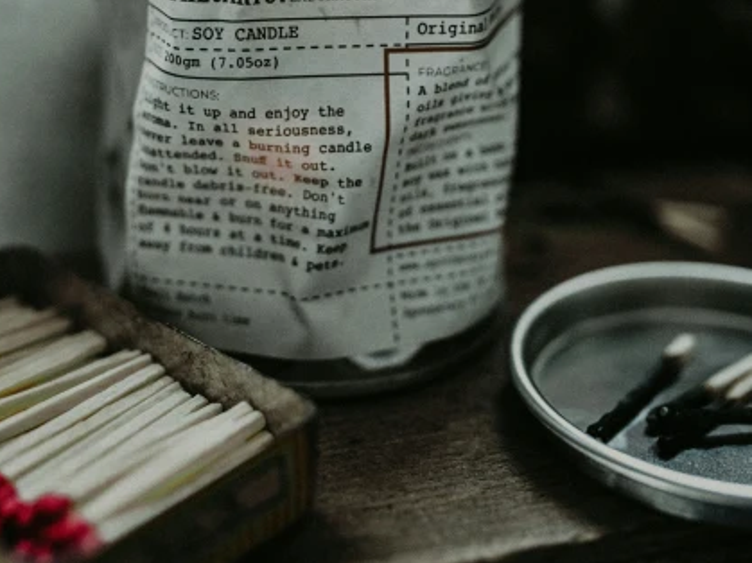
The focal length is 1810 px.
Of the two, the point at (699, 149) and the burnt matchstick at (645, 388), which is closest to the camera?

The burnt matchstick at (645, 388).

Of the two, the point at (196, 233) and the point at (555, 65), which is closest to the camera?

The point at (196, 233).

What's the depth to the lit candle at (311, 86)? In mm, please.

294 mm.

Along the viewing direction, how far away is the wooden match stick at (34, 370)? In mm, please.

295 mm.

Say the depth of the point at (155, 60). In mm, please.

301 mm.

how far is the wooden match stick at (34, 370) from the burnt matchstick at (645, 388) in real life
In mm, please.

103 mm.

